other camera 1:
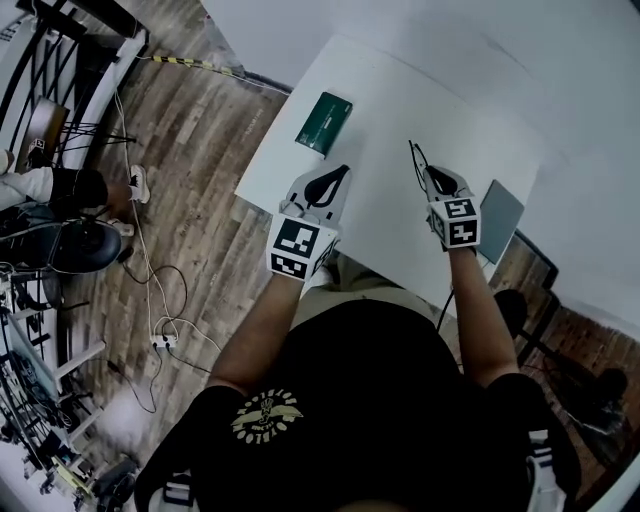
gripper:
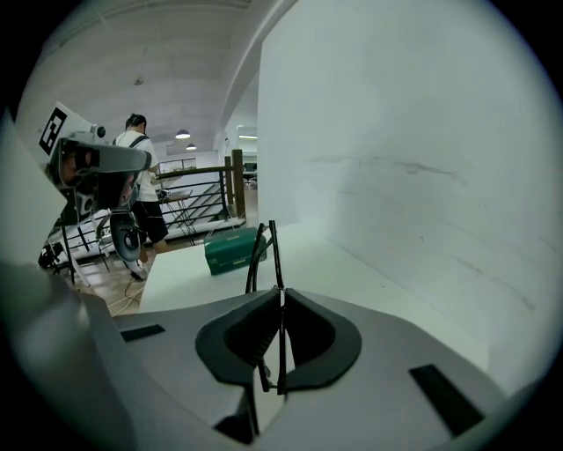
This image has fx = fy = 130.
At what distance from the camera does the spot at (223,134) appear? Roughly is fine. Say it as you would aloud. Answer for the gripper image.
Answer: three hundred fifty-five centimetres
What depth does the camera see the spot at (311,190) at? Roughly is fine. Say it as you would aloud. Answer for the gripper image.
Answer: fifty-three centimetres
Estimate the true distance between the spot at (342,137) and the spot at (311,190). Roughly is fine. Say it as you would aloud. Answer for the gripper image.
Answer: twenty-three centimetres
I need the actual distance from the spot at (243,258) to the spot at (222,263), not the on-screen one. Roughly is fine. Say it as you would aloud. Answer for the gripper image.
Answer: five centimetres
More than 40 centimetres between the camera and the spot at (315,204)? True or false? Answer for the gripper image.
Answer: true
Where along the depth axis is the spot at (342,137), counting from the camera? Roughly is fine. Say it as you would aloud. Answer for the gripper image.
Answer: thirty-five centimetres
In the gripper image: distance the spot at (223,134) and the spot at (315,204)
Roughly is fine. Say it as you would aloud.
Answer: four hundred fifty-nine centimetres
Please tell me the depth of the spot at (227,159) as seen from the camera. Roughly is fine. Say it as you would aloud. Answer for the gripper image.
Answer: two hundred sixty-six centimetres
